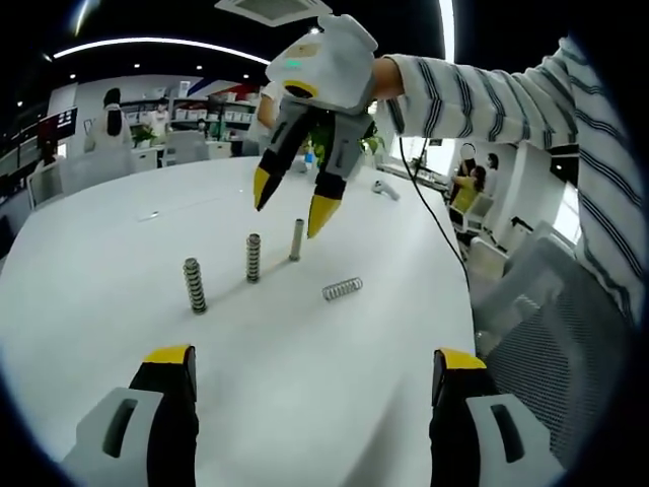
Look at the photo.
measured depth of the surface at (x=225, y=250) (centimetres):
29.1
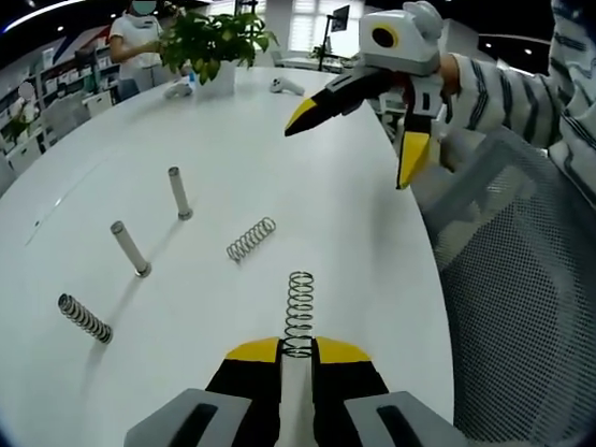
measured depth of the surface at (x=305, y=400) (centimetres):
11.6
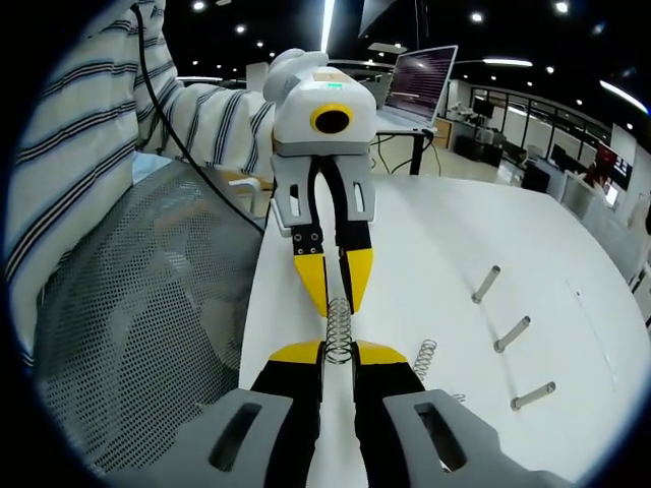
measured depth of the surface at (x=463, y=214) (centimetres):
40.6
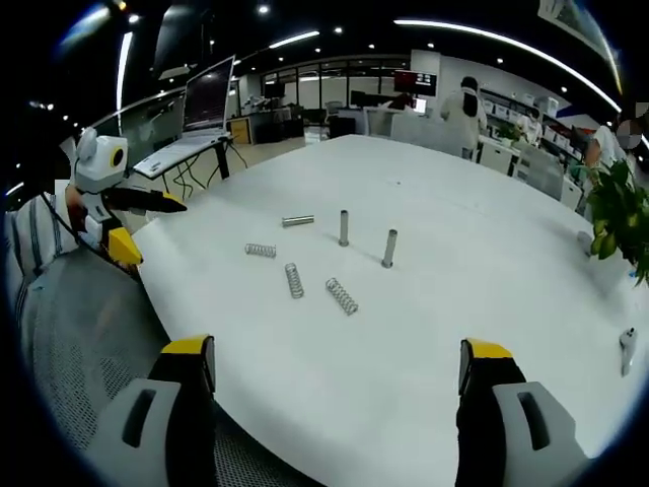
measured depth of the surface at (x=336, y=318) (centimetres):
24.0
